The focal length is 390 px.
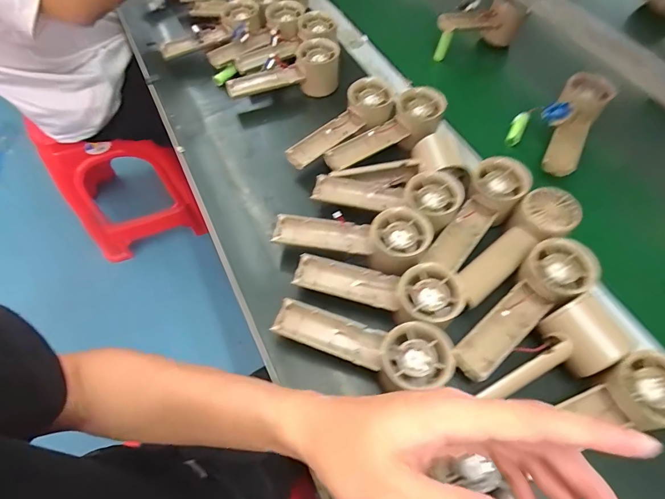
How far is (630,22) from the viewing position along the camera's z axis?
72.6 cm

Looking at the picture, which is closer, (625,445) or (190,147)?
(625,445)

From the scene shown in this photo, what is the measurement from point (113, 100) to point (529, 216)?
85.7 cm

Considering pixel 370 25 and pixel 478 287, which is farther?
pixel 370 25

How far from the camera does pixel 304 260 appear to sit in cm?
39.2

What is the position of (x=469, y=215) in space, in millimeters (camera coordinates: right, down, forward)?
(146, -36, 413)

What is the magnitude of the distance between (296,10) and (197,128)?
241 mm

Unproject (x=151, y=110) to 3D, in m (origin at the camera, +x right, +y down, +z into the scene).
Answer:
(-0.399, -0.306, 0.854)

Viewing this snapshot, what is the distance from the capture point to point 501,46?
0.626 metres

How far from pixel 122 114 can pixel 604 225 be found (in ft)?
3.194

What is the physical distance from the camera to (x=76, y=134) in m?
0.892

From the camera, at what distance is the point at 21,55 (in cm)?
73.0

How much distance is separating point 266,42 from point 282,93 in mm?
98

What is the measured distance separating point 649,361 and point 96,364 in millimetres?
448

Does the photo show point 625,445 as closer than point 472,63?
Yes

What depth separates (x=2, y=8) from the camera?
1.853 ft

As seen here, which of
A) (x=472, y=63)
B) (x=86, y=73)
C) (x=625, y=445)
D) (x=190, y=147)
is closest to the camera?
(x=625, y=445)

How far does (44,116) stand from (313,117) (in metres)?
0.664

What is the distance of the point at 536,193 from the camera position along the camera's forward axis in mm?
399

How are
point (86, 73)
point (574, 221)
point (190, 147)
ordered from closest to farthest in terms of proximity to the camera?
point (574, 221), point (190, 147), point (86, 73)

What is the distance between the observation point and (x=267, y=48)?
0.576 meters

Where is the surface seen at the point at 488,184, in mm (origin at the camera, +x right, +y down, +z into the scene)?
(170, -70, 420)

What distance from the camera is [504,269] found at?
0.383m
